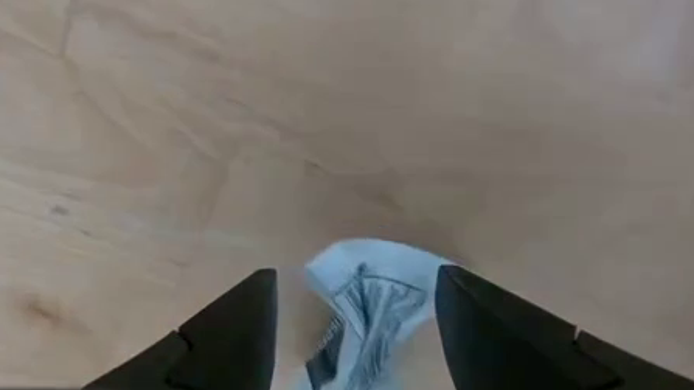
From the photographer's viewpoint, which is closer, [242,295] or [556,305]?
[242,295]

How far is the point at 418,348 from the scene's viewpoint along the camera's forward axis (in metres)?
0.128

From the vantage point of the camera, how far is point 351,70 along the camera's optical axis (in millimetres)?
107

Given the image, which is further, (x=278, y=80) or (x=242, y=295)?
(x=278, y=80)

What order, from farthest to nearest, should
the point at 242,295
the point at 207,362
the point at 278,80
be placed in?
the point at 278,80 → the point at 242,295 → the point at 207,362

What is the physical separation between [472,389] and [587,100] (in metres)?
0.062

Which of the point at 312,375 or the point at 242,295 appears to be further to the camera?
the point at 312,375

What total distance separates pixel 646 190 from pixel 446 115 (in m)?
0.046

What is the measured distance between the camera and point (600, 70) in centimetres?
10.5

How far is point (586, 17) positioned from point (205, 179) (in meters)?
0.086

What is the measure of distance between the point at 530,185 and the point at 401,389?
0.201 ft

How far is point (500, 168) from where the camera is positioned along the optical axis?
112mm

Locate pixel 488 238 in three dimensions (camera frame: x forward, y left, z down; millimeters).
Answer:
(117, -32, 10)

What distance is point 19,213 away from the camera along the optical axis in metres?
0.121

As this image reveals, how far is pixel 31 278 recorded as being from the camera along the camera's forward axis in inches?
4.98

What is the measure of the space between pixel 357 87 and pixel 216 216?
0.045 m

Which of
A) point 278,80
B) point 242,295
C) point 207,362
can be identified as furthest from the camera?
point 278,80

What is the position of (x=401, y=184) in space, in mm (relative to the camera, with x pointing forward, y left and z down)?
(114, -12, -2)

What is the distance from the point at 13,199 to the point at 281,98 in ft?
0.242

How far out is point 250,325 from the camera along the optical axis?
0.076 m

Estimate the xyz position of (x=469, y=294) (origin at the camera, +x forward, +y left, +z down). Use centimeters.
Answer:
(9.0, -2.1, 1.7)

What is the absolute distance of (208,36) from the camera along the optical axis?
0.346ft

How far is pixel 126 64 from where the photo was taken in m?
0.108
